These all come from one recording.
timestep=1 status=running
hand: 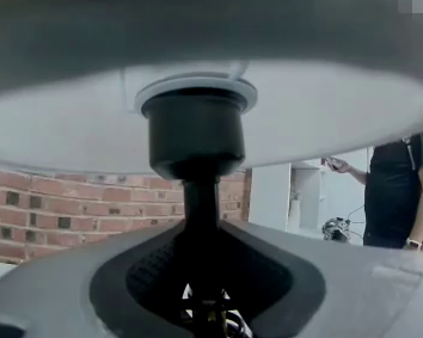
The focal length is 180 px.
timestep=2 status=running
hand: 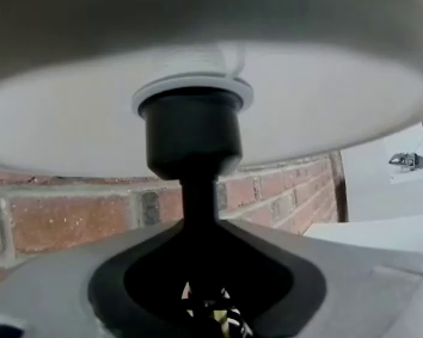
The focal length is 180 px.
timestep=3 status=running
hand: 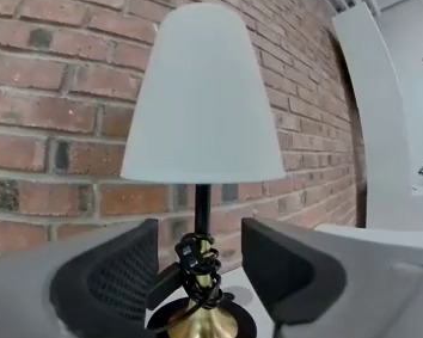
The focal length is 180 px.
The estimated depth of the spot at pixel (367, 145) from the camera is 84 centimetres.
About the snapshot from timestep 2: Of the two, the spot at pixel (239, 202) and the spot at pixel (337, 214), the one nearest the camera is the spot at pixel (239, 202).
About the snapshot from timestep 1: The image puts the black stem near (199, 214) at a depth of 10 centimetres.
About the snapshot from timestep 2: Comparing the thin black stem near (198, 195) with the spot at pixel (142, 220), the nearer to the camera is the thin black stem near (198, 195).
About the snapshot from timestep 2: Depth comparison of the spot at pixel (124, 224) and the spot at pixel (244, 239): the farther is the spot at pixel (124, 224).
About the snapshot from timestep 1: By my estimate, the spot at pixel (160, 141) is 8 centimetres from the camera.
